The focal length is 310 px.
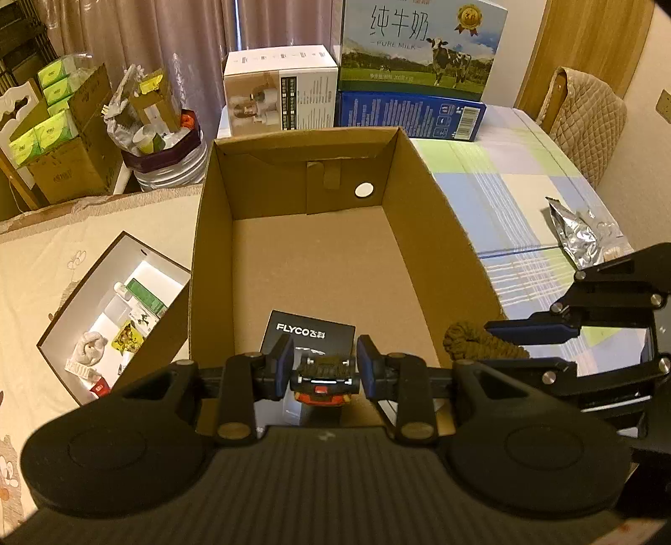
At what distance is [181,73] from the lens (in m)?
1.196

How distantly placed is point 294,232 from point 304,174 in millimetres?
77

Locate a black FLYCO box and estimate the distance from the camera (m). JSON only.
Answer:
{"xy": [308, 333], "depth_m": 0.278}

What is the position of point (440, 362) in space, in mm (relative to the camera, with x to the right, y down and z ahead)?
(119, 100, 303)

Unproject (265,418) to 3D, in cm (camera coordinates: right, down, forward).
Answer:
(-5.0, 12.3, 23.0)

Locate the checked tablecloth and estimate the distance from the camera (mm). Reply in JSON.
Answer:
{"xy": [524, 189], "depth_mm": 486}

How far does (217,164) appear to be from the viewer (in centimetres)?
31.2

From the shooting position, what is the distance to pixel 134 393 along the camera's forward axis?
0.229ft

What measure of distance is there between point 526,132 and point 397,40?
460 mm

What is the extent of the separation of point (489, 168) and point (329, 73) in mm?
331

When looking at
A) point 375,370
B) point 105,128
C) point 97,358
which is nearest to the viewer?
point 375,370

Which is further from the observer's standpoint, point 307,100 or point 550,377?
point 307,100

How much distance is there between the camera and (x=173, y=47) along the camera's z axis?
1072 millimetres

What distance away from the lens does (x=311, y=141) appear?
1.055 feet

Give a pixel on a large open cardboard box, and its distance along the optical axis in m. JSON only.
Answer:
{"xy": [432, 218], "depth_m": 0.292}

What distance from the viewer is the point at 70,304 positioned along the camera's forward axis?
0.500 m

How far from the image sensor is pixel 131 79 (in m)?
0.772

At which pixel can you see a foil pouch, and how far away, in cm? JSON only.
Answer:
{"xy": [575, 231], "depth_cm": 38.8}

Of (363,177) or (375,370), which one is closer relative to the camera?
(375,370)

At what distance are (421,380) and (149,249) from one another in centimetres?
65.5

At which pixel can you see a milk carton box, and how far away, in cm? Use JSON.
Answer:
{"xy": [415, 46], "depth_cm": 38.8}

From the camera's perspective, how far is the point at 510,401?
6.2 centimetres

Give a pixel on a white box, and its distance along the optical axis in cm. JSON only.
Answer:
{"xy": [281, 99], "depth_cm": 45.2}
